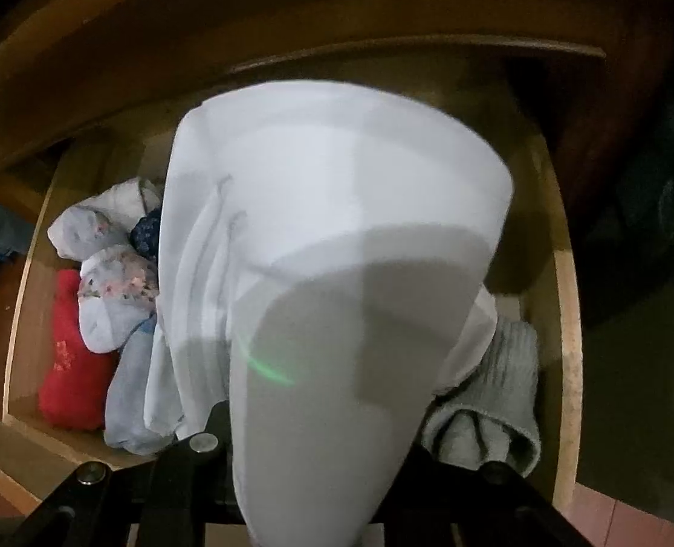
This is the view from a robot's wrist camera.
point (304, 330) range from camera (cm) ... 6.6
point (518, 105) range from camera (cm) ... 16.6
point (19, 216) range from camera (cm) ... 26.3
point (611, 340) range from camera (cm) ... 21.5
